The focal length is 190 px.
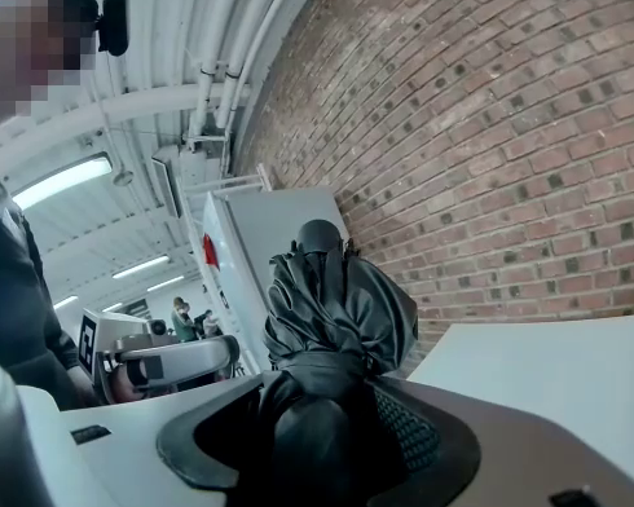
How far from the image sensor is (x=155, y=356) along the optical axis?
116 mm

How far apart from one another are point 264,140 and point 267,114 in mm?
202

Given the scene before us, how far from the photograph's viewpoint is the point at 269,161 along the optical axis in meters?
1.47

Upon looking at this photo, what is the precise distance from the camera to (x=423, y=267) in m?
0.73

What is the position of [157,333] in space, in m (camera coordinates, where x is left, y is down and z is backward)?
(0.188, 0.088, -0.178)

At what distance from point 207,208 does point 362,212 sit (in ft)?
2.20

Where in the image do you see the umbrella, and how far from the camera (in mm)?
[327, 304], 95 mm

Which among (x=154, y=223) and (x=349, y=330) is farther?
(x=154, y=223)

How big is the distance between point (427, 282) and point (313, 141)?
0.93m

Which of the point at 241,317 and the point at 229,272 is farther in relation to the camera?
the point at 241,317

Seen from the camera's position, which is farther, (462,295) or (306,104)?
(306,104)

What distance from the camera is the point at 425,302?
2.498 feet

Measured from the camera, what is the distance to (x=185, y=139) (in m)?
1.69

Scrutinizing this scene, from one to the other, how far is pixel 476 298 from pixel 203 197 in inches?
60.59

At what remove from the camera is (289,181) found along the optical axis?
1341 millimetres

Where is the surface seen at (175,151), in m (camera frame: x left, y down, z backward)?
(1.389, -1.049, -1.608)

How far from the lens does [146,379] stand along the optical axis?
0.10 metres

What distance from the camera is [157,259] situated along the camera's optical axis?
3.23 meters
